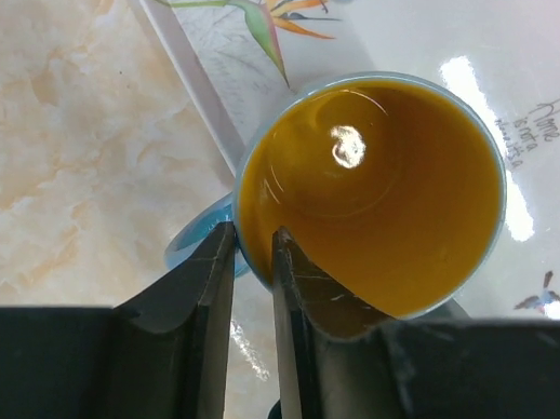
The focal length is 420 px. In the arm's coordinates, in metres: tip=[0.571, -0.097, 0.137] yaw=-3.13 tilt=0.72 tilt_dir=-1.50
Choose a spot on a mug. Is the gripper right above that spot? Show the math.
Mug: at (408, 239)
Going straight down, the gripper lands at: (251, 237)
Gap right in the image ≈ 0.065 m
Gap up in the image ≈ -0.009 m
Image right, in the arm's axes = (cos(yaw), sin(yaw)) = (cos(-3.13), sin(-3.13)) = (-1.000, -0.012)
Image up, in the arm's axes = (-sin(yaw), cos(yaw)) = (0.012, -1.000)
Move = gap right * image right + gap up * image up = 0.065 * (-1.000, -0.012) + (-0.009) * (0.012, -1.000) = (-0.065, 0.008) m
Target = tip + move = (0.571, -0.097) + (-0.065, 0.008) = (0.506, -0.089) m
Length of the move = sqrt((-0.065)^2 + 0.008^2) = 0.065 m
Lined up (within 0.02 m)? 0.065 >= 0.02, so no
